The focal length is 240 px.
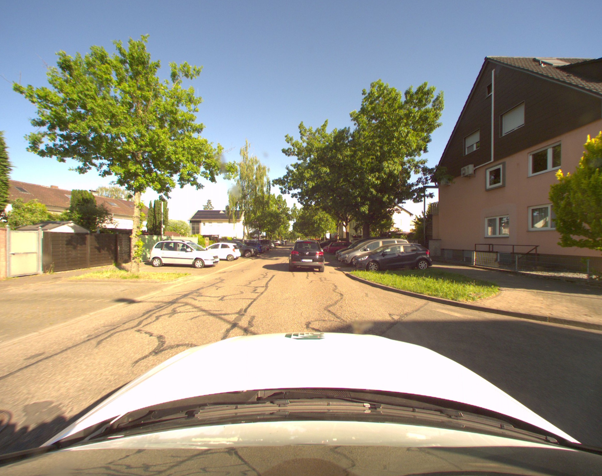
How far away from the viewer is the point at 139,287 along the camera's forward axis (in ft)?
28.3

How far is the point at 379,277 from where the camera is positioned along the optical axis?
9827 millimetres

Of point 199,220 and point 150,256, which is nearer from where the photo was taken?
point 150,256

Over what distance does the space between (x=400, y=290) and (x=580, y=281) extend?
5.77 m

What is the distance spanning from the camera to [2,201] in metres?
13.7

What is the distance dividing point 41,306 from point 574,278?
653 inches

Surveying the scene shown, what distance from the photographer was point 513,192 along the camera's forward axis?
13617 millimetres

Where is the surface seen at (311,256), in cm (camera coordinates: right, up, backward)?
(49, -88, -1147)

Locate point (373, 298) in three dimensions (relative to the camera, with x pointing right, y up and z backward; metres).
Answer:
(1.98, -1.65, -6.53)

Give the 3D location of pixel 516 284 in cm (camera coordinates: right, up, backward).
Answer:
(698, -149, -774)

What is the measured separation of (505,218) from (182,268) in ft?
65.3

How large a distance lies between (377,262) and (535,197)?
8832 millimetres

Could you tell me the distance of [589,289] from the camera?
6796 millimetres

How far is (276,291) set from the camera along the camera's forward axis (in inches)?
288

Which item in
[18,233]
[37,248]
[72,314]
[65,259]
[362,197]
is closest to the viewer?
[72,314]

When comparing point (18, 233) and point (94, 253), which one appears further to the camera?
point (94, 253)

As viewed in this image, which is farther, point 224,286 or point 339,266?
point 339,266

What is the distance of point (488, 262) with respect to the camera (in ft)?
45.5

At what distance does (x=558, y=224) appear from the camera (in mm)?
8326

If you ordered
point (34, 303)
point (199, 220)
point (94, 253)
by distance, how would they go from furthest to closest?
1. point (199, 220)
2. point (94, 253)
3. point (34, 303)

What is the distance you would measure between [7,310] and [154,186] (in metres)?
5.94

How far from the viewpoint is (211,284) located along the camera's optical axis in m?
9.16

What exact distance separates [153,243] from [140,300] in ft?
42.1
